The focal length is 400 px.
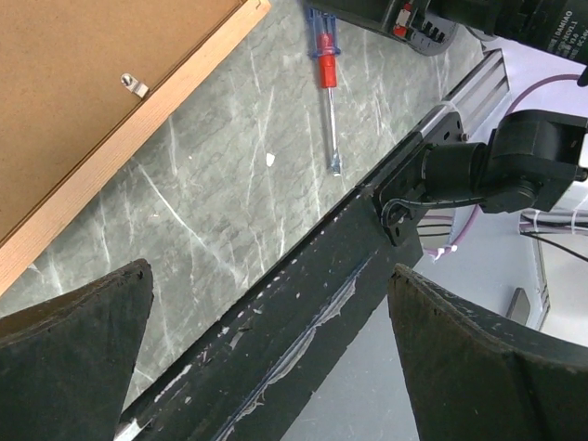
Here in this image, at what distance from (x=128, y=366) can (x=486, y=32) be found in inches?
10.97

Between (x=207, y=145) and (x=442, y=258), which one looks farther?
(x=442, y=258)

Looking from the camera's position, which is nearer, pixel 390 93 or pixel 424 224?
pixel 390 93

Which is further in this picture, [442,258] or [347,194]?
[442,258]

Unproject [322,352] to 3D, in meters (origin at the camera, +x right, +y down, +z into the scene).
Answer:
(0.026, 0.118, 0.358)

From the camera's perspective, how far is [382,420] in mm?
436

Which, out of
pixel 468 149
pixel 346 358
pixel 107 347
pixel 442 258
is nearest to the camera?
pixel 107 347

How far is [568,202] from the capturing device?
0.352 metres

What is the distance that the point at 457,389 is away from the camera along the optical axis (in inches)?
3.51

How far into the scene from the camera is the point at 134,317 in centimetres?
13.0

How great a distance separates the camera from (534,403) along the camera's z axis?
6.2cm

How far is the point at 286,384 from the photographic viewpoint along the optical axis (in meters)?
0.330

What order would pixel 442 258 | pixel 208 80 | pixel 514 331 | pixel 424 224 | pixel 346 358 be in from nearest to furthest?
1. pixel 514 331
2. pixel 208 80
3. pixel 346 358
4. pixel 424 224
5. pixel 442 258

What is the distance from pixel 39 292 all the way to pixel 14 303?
1.2cm

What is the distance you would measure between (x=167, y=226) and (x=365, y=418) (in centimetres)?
29.9

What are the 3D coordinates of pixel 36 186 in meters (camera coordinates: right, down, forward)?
(-0.129, -0.017, 0.196)

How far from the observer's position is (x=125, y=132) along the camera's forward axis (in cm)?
21.6

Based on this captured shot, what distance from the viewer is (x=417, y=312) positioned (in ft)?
0.381

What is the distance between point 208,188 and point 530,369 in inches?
9.36

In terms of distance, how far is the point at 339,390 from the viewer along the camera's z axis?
1.246 ft

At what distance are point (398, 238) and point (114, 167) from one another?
0.982 ft

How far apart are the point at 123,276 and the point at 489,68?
61.6 cm

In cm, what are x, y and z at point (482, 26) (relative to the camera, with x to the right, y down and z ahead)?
(12.1, -12.4, 25.7)
